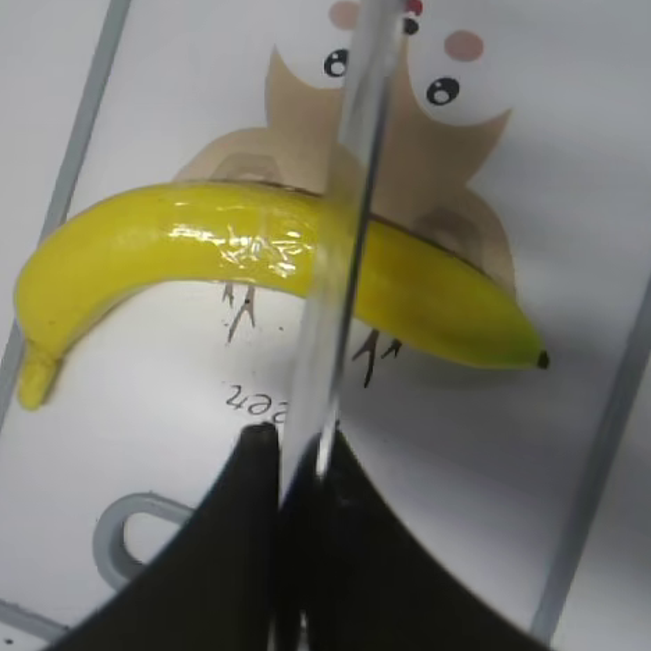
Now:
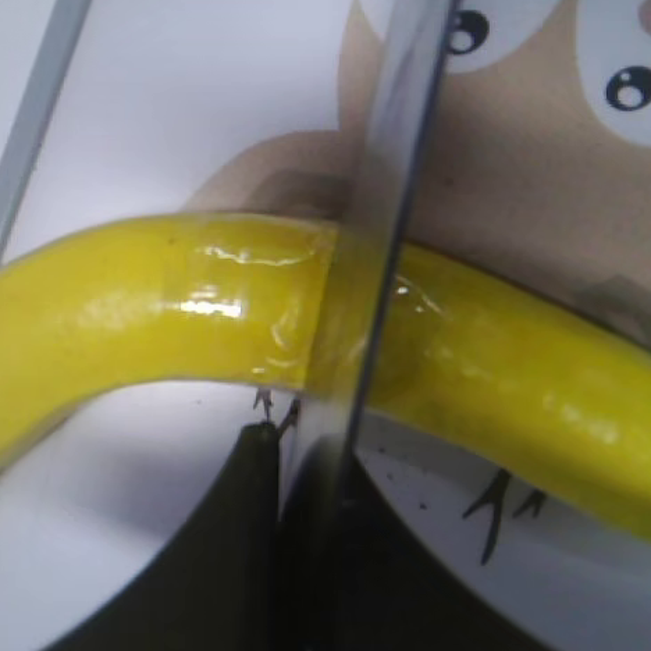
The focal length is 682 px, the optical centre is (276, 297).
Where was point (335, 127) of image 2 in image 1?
[265, 125]
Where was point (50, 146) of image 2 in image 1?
[94, 146]
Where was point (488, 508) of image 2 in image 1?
[367, 353]
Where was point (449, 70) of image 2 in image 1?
[332, 87]
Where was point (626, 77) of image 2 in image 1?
[439, 84]
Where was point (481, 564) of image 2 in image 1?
[365, 386]
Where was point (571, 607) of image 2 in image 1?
[421, 412]
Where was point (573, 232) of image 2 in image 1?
[411, 182]
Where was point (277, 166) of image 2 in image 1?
[230, 150]
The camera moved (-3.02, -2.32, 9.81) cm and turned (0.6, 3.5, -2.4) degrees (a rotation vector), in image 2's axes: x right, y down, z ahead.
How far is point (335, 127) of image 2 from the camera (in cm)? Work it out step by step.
Same point in image 1: (265, 125)
Lens distortion: small
With the camera's turn undone = (265, 125) rotated by (-0.6, -3.5, 2.4) degrees = (230, 131)
Shift in x = 230 - 335 = -105 px
Pixels from centre = 230 - 276 = -46 px
Depth = (focal length · move right - pixels from centre · move ahead) / shift = (682 · (-3.02) - (-46) · 9.81) / (-105) = (-2059.64 - (-451.26)) / (-105) = -1608.38 / (-105) = 15.3 cm
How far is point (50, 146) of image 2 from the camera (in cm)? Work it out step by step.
Same point in image 1: (94, 146)
Lens distortion: small
With the camera's turn undone = (94, 146) rotated by (-0.6, -3.5, 2.4) degrees = (56, 142)
Shift in x = 56 - 50 = 6 px, too small to triangulate
Estimated depth ≈ 15.5 cm
